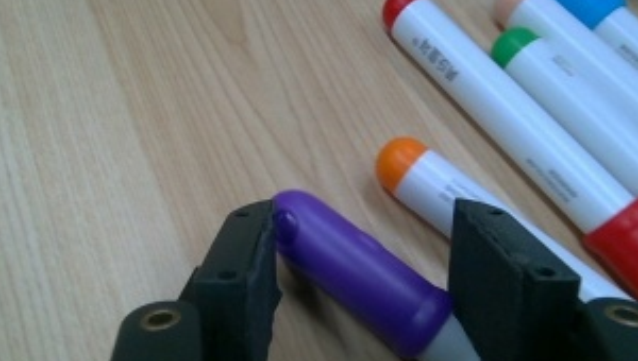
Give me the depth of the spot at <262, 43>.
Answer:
approx. 0.148 meters
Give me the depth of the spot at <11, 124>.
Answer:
approx. 0.130 meters
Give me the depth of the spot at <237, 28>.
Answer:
approx. 0.151 meters
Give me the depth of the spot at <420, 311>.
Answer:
approx. 0.097 meters
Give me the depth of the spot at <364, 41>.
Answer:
approx. 0.151 meters
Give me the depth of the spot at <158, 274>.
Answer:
approx. 0.113 meters
